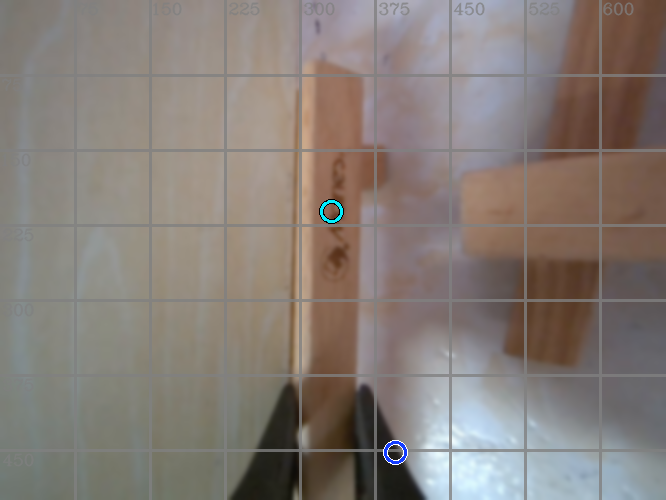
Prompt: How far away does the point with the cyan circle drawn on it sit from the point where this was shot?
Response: Roughly 3.3 inches

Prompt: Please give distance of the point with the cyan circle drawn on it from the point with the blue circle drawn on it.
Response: Roughly 2.4 inches

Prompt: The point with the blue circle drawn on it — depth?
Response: Roughly 2.7 inches

